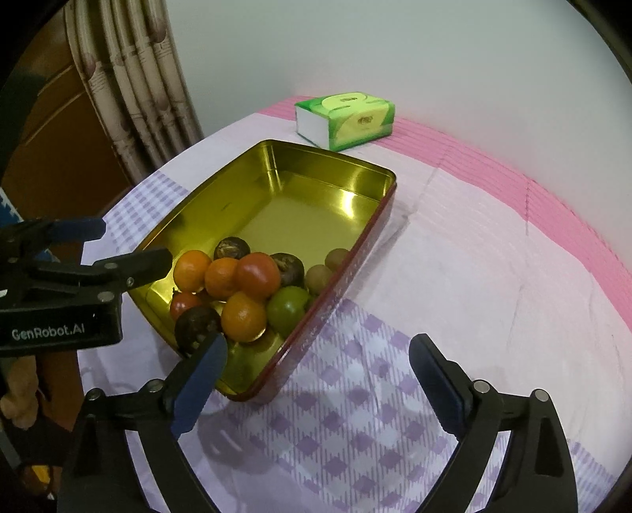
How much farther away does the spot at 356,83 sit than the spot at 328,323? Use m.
0.217 m.
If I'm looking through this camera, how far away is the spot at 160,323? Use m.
0.173 m.
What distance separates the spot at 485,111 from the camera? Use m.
0.282 m.
